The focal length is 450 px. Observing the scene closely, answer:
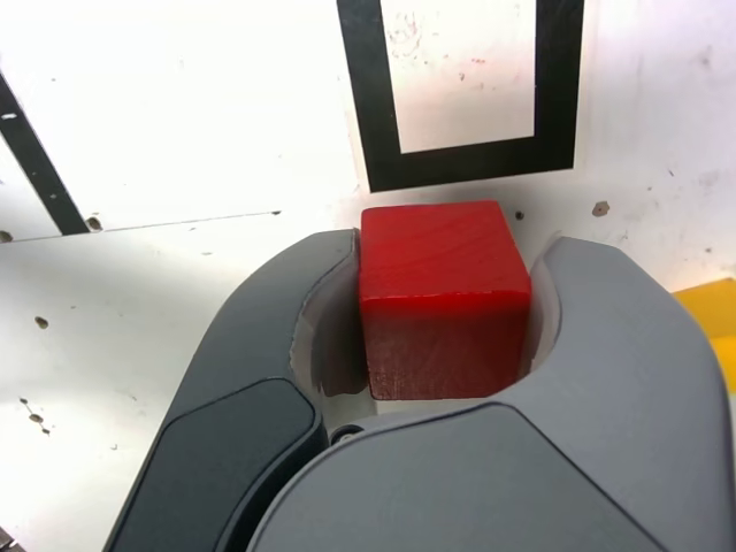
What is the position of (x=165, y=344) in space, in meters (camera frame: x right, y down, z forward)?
(-0.136, 0.046, 0.306)

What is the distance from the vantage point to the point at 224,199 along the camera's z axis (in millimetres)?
241

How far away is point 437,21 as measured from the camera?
185 mm

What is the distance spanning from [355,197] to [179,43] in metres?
0.106

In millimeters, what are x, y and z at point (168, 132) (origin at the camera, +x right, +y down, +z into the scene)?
(-98, -72, 224)

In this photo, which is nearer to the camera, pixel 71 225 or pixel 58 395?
pixel 71 225

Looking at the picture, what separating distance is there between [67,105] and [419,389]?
0.226m

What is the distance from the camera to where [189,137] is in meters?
0.224

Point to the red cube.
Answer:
(443,289)

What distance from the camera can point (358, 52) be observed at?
19.4 cm

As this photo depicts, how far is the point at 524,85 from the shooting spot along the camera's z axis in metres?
0.194

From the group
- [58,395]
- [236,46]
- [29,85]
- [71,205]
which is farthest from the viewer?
[58,395]

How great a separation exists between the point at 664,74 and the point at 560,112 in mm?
41

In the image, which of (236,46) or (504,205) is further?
(504,205)

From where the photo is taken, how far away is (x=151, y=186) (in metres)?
0.242

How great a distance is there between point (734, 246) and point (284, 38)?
0.780ft

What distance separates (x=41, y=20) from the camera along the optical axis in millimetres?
203

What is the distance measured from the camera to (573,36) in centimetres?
18.2
